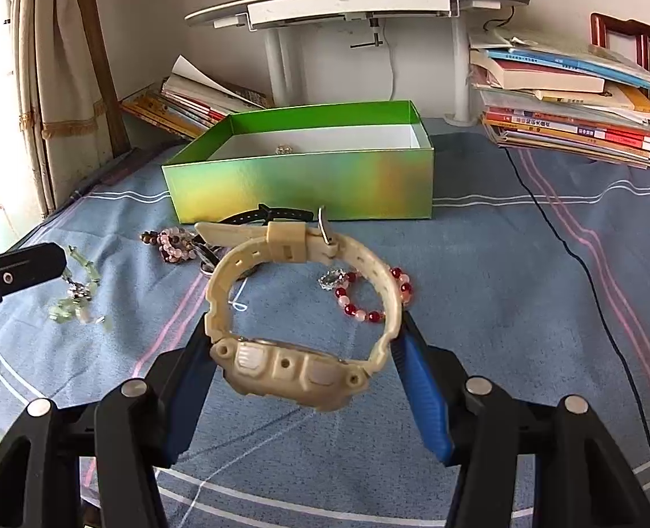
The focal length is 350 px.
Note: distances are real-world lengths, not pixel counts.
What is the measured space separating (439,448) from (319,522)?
110 millimetres

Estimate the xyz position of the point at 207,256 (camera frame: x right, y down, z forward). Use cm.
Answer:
(-9.7, -0.5, 28.1)

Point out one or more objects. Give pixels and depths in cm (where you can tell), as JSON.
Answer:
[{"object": "cream wristwatch", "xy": [296, 315], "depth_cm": 25.5}, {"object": "black cable", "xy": [588, 275]}, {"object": "pale green bead necklace", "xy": [76, 295]}]

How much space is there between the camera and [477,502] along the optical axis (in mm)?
47

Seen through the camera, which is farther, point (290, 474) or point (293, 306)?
point (293, 306)

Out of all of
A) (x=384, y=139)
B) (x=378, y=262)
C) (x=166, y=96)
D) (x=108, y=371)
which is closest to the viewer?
(x=378, y=262)

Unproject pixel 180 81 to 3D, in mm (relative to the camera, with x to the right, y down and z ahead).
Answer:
(-245, -308, 506)

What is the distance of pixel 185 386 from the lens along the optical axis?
0.082m

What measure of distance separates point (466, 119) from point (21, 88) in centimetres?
77.1

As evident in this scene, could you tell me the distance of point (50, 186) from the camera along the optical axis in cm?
44.5

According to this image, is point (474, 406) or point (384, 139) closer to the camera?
point (474, 406)

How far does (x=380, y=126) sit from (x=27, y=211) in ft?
2.015

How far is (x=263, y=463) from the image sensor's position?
166 mm

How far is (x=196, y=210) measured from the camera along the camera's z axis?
1.192ft

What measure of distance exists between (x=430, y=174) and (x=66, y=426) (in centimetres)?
31.5

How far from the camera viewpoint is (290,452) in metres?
0.171

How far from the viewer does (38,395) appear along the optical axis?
0.192 m

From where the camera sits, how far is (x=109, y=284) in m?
0.299
